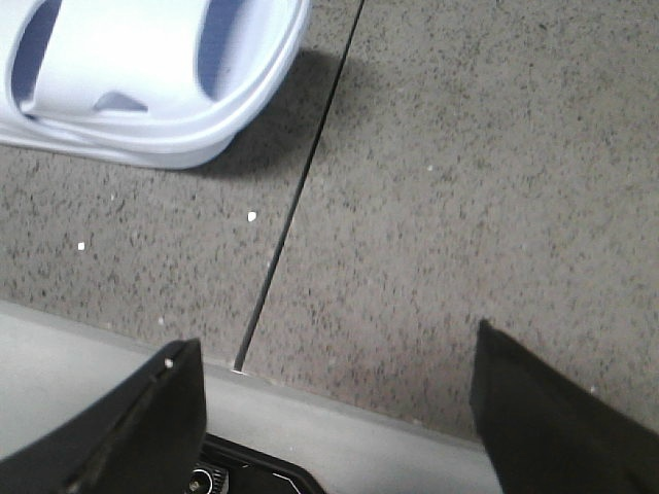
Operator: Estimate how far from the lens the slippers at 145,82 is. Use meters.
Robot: about 0.250 m
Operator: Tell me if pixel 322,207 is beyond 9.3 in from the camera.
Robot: yes
